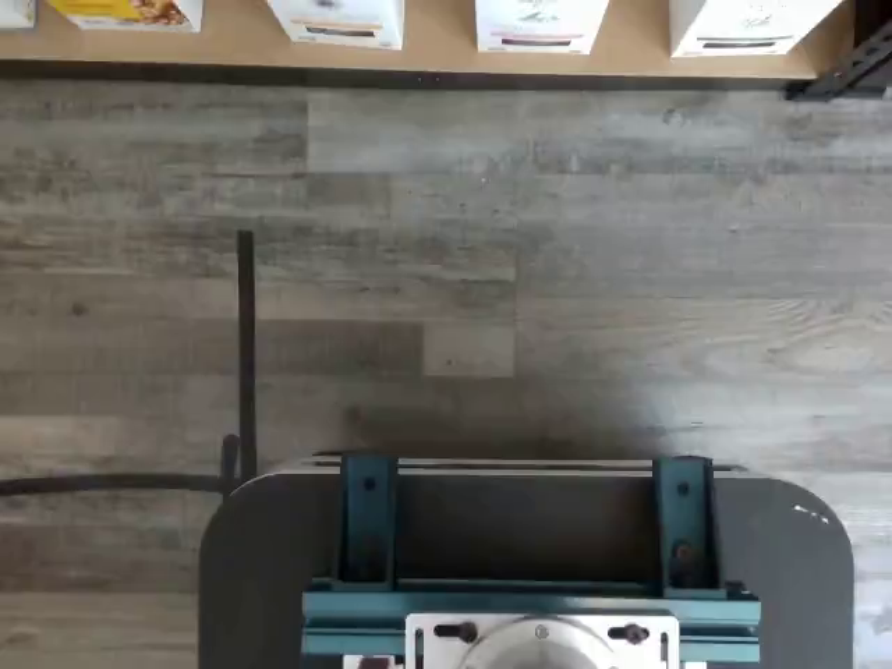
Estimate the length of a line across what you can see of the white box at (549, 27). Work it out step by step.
True size ≈ 11.7 cm
Opposite edges: (477, 27), (598, 27)
Size in the image = 598 - 477 = 121 px
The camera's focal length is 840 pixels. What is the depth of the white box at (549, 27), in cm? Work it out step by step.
Distance from the camera = focal length * true size / size in the image = 840 * 11.7 / 121 = 81.2 cm
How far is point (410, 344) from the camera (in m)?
0.980
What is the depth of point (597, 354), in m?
0.973
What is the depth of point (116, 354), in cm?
99.4
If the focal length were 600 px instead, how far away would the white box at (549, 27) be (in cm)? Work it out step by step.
Distance from the camera = focal length * true size / size in the image = 600 * 11.7 / 121 = 58.0 cm
